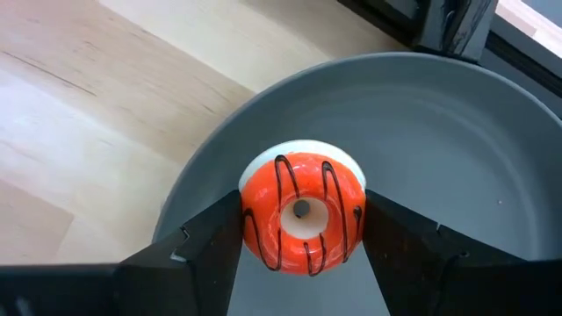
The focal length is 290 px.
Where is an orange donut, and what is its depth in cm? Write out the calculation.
Pixel: (303, 190)
Edges: (302, 140), (302, 274)
Size in pixels = 274 - 140 = 134 px
Actual size: about 4.6 cm
Distance from the camera = focal length * actual size / size in pixels = 290 * 4.6 / 134 = 10.0 cm
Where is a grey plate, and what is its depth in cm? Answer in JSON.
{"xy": [450, 136], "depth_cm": 12.9}
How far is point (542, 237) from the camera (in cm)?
13.5
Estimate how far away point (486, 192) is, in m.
0.134
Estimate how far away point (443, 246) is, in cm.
6.4
